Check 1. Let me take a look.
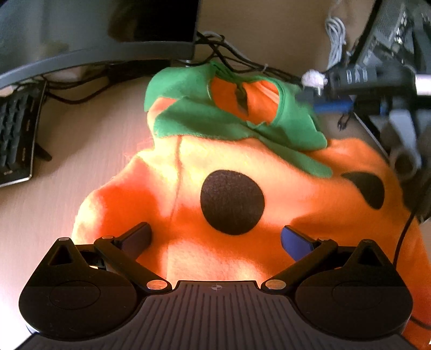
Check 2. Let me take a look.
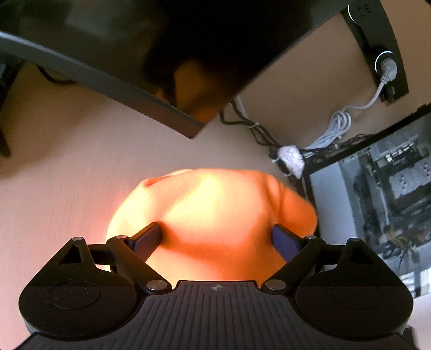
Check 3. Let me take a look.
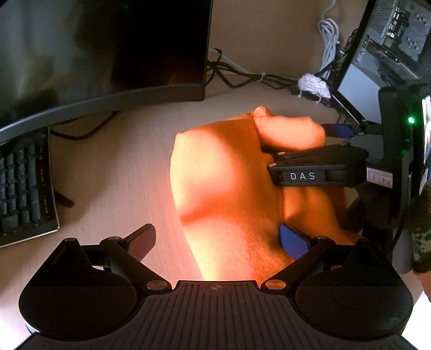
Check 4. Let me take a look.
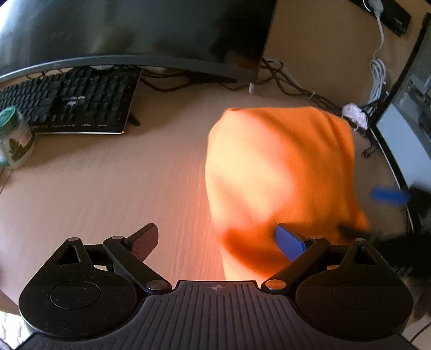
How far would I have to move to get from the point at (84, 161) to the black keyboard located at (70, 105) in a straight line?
0.111 m.
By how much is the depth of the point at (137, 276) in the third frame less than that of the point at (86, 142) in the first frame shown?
0.127 m.
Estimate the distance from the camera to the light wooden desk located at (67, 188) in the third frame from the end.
0.144 m.
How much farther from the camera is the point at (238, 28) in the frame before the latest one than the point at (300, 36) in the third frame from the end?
0.206 m.
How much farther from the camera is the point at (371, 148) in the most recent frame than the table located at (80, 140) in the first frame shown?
0.185 m.
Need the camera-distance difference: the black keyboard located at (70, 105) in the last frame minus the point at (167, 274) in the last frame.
0.071 m.
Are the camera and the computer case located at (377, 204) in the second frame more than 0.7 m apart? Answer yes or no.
No.
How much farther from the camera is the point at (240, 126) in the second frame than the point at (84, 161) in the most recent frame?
0.138 m.
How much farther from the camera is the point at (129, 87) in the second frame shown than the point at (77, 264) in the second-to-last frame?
0.050 m.
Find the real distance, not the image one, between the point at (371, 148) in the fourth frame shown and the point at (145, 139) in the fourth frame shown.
0.491 m.
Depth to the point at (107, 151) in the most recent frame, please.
0.256 m.
